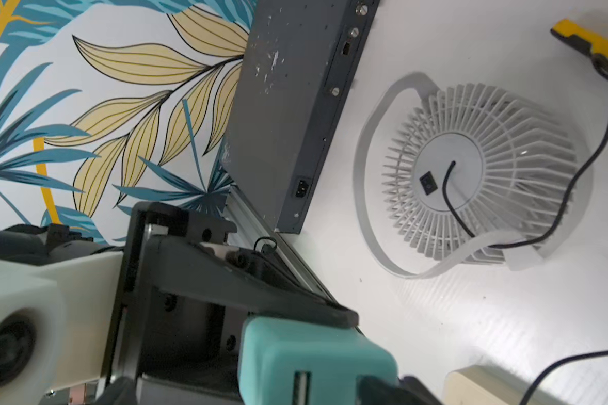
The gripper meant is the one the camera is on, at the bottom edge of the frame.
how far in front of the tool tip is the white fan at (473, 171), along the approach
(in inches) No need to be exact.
Looks like 6 in.
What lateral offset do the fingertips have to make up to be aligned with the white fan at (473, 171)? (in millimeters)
It's 144 mm right.
